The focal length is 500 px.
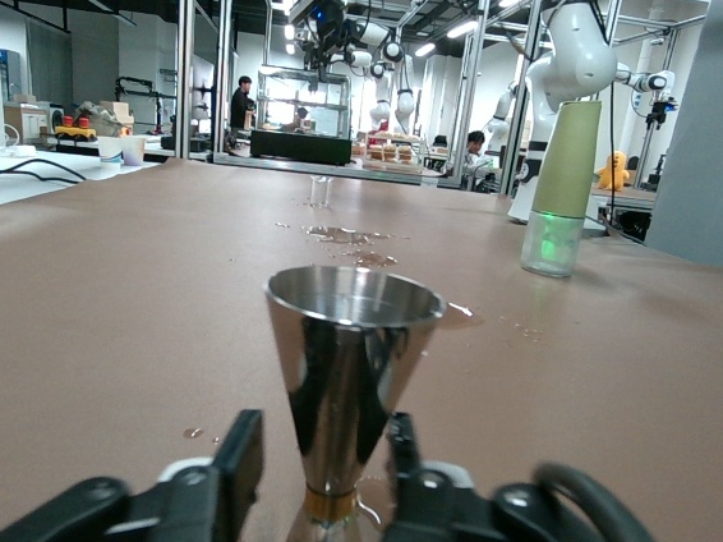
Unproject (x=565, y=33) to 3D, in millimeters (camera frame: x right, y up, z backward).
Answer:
(395, 460, -955)

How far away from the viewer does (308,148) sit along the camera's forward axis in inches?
93.09

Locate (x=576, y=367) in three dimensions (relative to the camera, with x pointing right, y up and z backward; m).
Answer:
(0.169, -0.076, -0.391)

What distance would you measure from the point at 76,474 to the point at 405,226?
0.769 metres

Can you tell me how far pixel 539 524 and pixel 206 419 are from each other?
0.676 ft

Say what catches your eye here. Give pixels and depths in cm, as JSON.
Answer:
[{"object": "steel double-cone jigger", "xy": [351, 338], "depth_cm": 11.3}]

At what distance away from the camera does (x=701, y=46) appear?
5.724 feet

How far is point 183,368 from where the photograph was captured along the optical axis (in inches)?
12.38

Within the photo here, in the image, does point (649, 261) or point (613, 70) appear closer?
point (649, 261)

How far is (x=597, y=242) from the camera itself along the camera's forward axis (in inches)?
39.83

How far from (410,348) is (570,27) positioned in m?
1.036

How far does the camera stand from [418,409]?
0.302 metres

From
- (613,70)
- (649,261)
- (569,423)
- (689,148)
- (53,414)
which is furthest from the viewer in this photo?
(689,148)

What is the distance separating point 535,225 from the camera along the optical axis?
0.694 metres

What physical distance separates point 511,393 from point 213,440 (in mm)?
197

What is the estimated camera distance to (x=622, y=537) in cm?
8.8

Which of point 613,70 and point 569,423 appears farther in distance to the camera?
point 613,70

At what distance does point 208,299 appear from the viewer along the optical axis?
441mm
